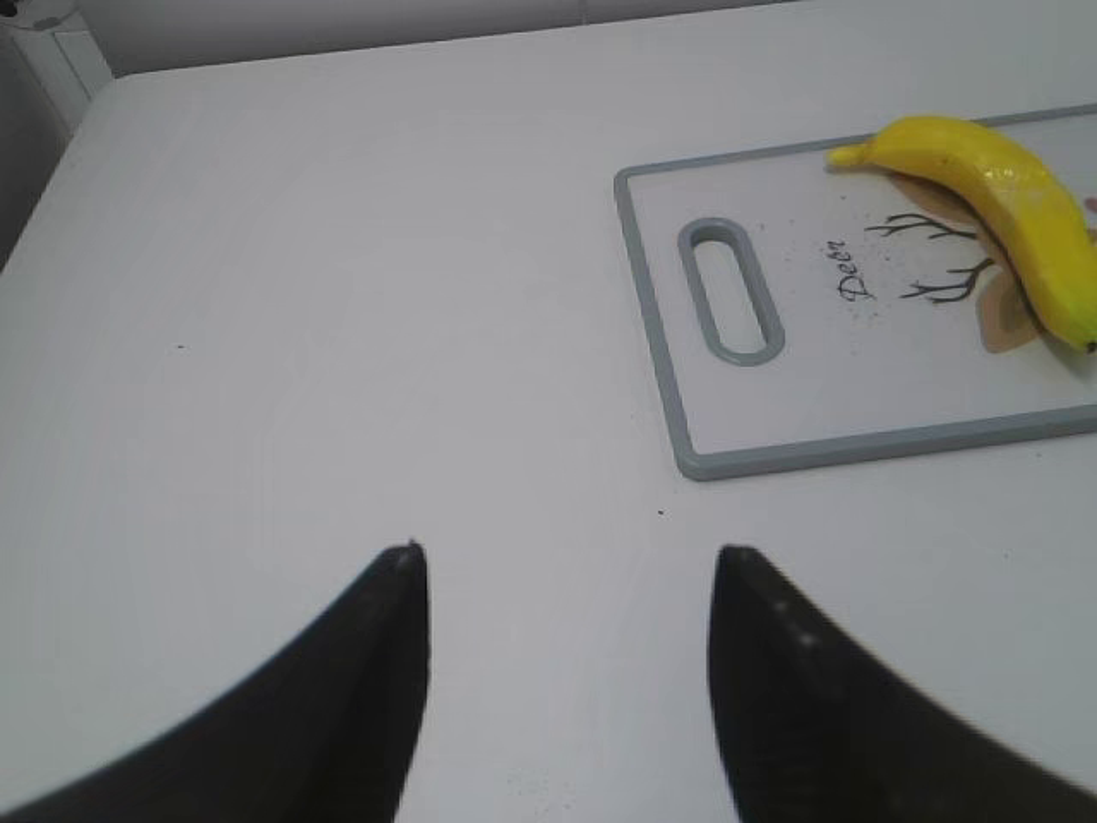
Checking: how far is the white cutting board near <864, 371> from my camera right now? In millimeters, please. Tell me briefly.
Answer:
412 mm from the camera.
